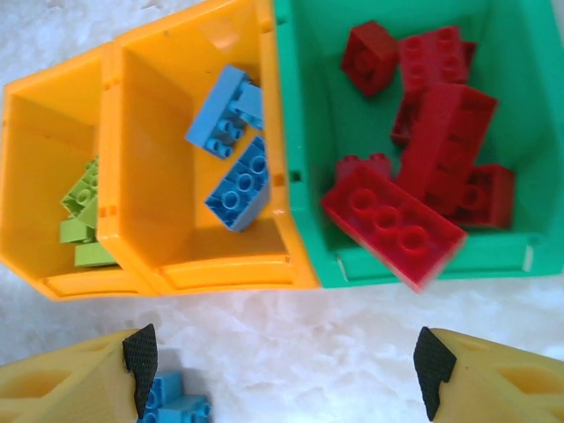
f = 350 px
> If a tool sits on the right side of the blue lego near (192, 409) in the camera's view and pushes it sideways, will the blue lego near (192, 409) move away from the gripper?
yes
> Which side of centre, left or right, is the only one the blue lego near (192, 409) is absent from?
right
